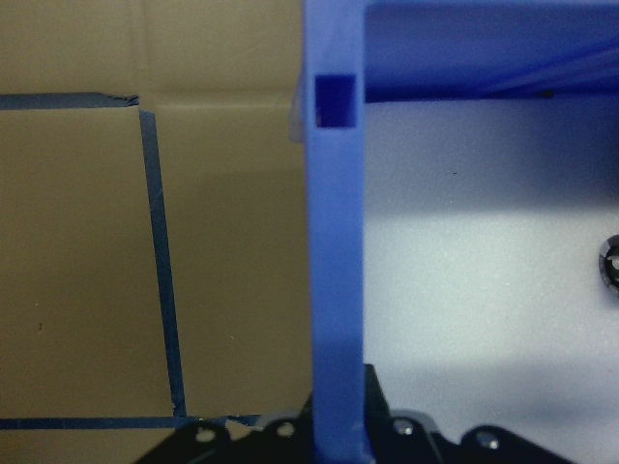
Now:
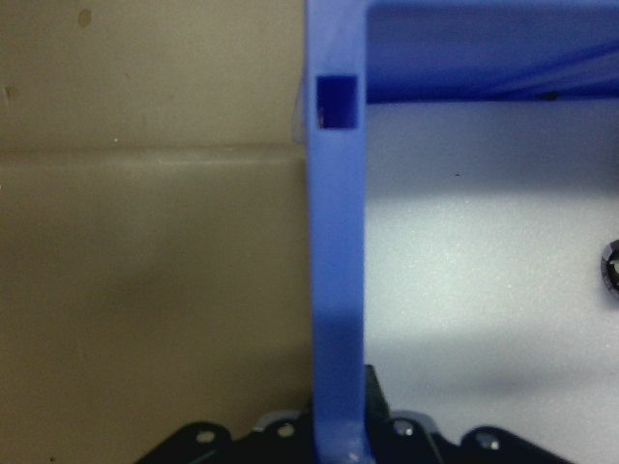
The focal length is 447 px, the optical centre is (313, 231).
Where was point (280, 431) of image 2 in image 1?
on the gripper
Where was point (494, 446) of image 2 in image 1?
on the gripper
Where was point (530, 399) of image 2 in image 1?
out of view
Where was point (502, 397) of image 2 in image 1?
out of view
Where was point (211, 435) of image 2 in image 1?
on the gripper
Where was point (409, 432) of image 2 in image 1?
on the gripper
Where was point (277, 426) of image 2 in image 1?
on the gripper
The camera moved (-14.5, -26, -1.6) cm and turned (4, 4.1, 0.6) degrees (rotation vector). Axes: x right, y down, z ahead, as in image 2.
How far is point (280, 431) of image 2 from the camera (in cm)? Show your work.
Same point in image 1: it moves with the camera, so can't triangulate
Depth ≈ 11.2 cm
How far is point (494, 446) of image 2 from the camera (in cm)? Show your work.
Same point in image 1: it moves with the camera, so can't triangulate
Depth ≈ 10.0 cm
